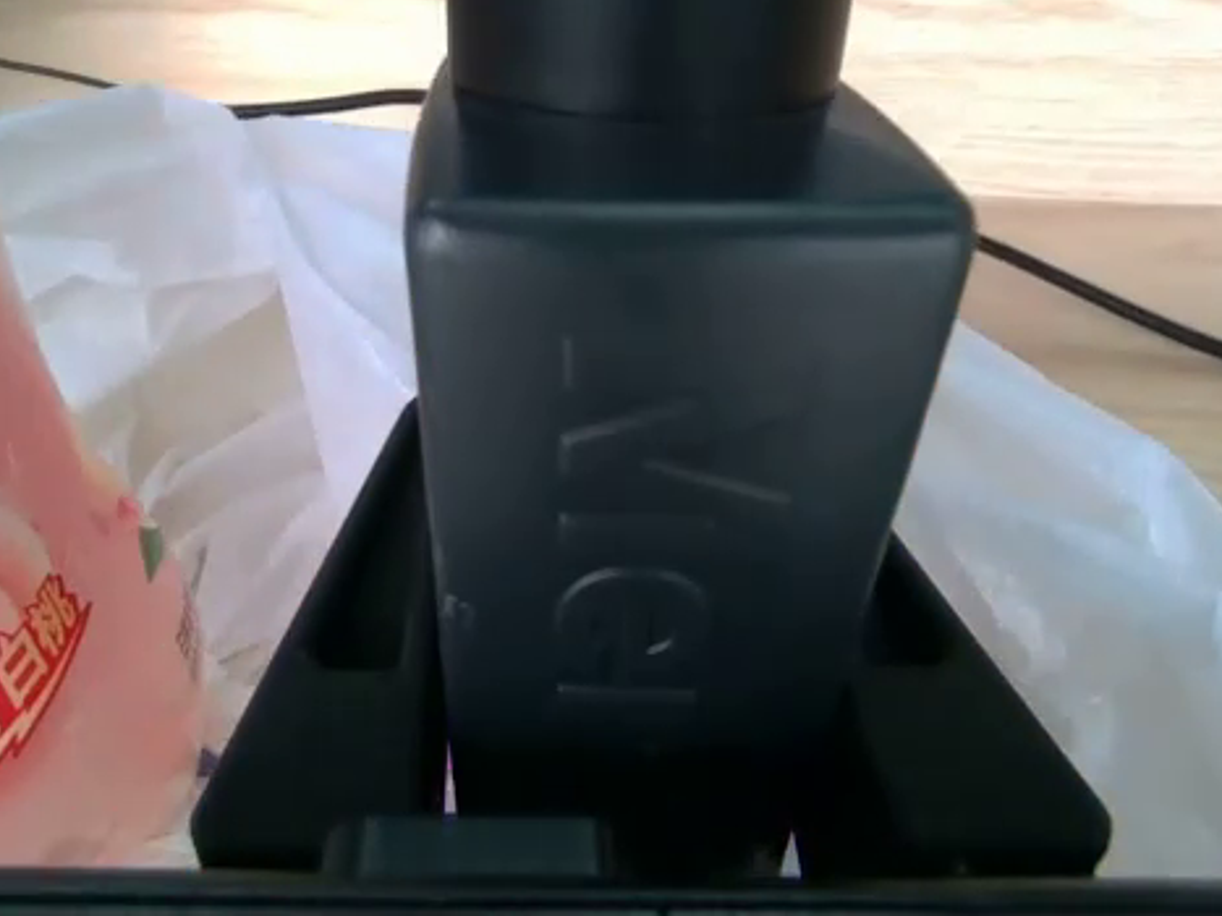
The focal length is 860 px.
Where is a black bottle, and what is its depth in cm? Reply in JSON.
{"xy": [689, 234], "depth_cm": 5.3}
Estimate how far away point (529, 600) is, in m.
0.070
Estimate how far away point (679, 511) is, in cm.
6.4
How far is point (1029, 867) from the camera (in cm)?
6.4
